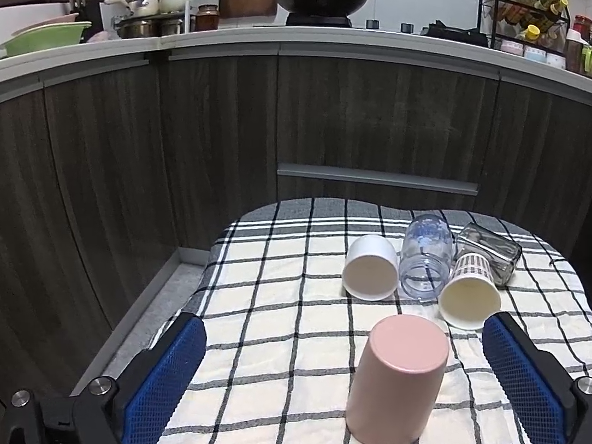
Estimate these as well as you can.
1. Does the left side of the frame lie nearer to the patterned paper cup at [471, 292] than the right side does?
no
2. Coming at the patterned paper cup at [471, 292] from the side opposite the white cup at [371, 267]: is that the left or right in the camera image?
right
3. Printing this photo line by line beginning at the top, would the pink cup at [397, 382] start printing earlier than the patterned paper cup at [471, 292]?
no
